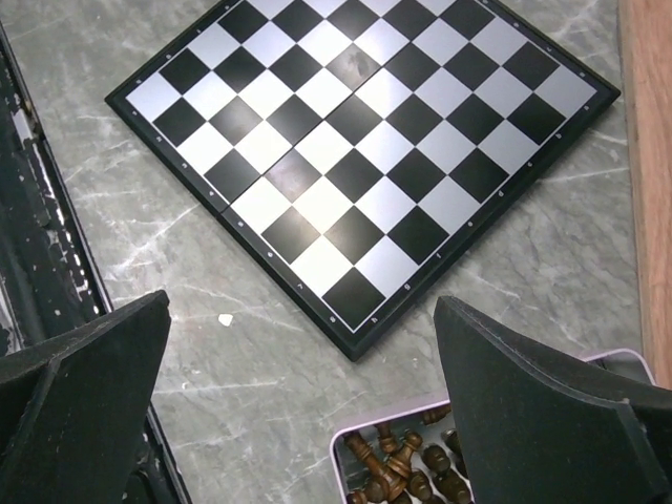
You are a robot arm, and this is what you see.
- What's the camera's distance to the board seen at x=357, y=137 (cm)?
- 33.9 centimeters
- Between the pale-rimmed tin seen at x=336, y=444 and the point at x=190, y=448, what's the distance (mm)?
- 104 millimeters
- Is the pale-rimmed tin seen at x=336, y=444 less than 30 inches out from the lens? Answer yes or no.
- yes
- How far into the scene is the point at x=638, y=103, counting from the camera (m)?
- 0.344 meters
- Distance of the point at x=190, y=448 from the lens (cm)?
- 30.8 centimeters
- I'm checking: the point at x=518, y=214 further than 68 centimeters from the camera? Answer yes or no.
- no
